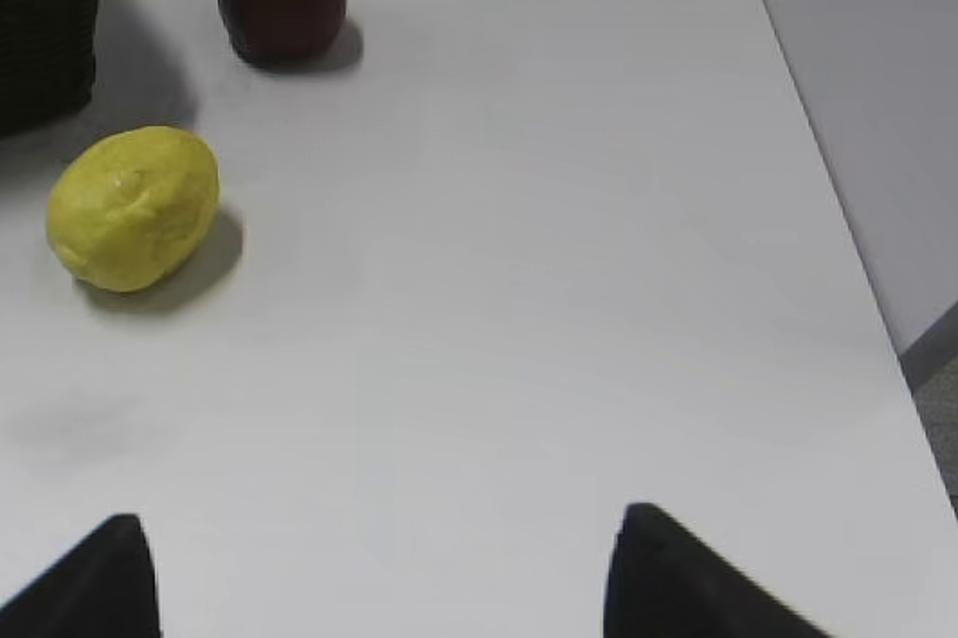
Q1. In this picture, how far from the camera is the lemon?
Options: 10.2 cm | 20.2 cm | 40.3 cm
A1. 40.3 cm

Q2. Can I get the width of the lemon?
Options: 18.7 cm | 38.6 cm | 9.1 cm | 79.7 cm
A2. 9.1 cm

